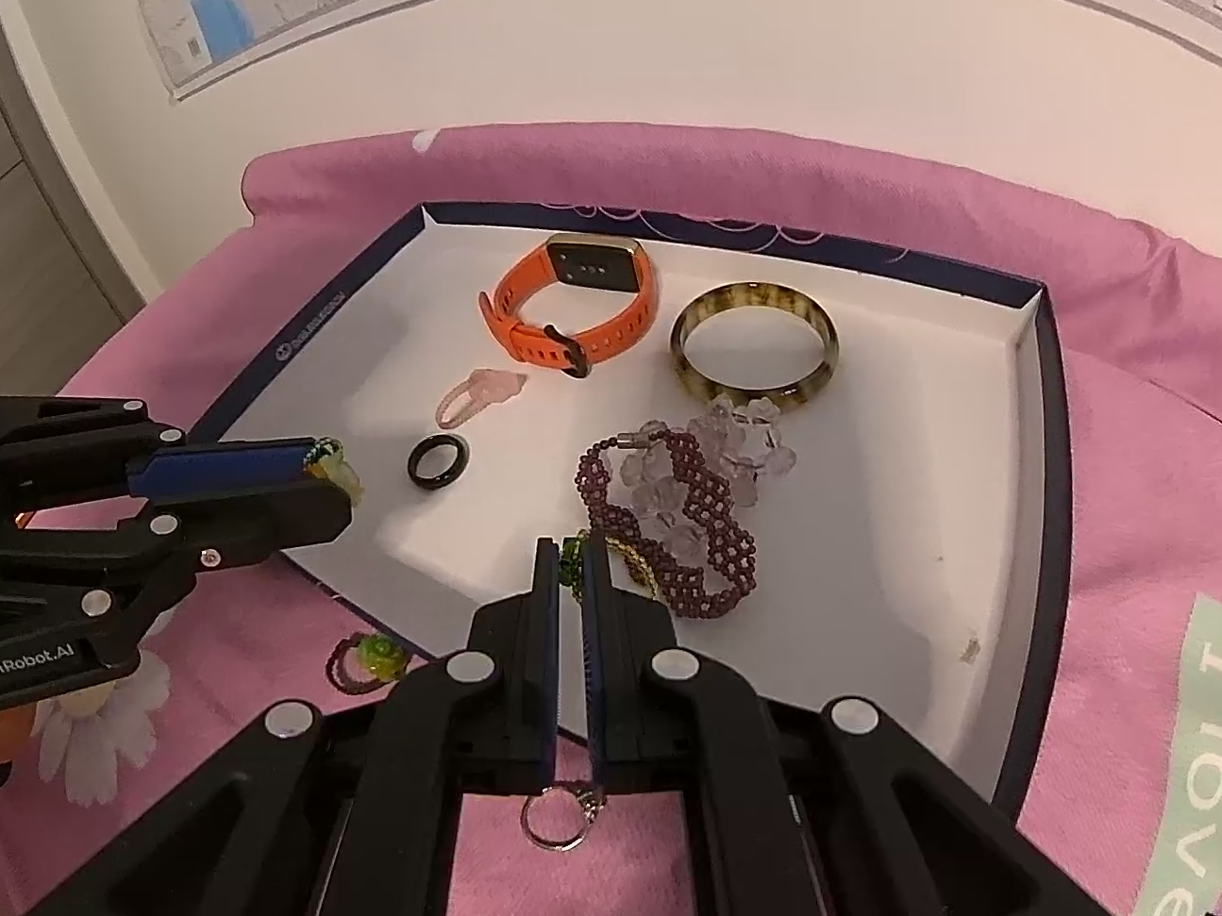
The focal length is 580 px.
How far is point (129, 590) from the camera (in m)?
0.092
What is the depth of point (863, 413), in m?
0.174
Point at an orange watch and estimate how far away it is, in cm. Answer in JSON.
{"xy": [611, 263], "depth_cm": 23.2}
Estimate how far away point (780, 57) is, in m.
0.218
